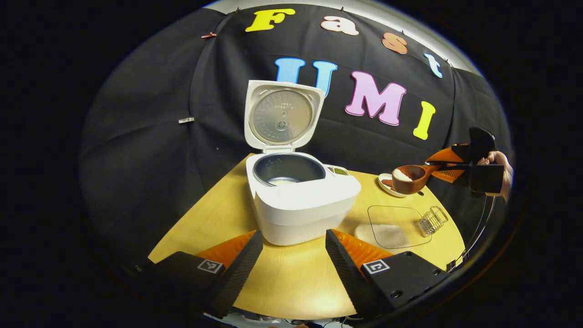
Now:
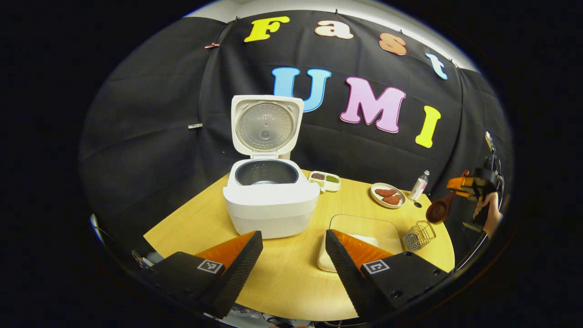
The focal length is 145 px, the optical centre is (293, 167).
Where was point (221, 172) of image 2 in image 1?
[218, 172]
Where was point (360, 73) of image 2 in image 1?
[365, 68]
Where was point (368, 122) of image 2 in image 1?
[371, 115]
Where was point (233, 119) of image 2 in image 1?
[248, 107]
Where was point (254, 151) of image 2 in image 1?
[268, 144]
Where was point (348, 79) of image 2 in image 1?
[353, 73]
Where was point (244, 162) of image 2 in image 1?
[260, 157]
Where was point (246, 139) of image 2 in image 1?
[260, 130]
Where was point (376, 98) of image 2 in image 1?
[379, 92]
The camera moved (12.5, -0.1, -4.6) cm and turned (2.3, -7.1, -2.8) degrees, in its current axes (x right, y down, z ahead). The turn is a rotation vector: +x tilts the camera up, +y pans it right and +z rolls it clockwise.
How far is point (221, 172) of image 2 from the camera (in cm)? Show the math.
Same point in image 1: (218, 172)
Lens distortion: too large to triangulate
Estimated depth ≈ 98.0 cm
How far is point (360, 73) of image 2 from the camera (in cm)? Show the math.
Same point in image 1: (365, 68)
Lens distortion: too large to triangulate
Estimated depth ≈ 55.8 cm
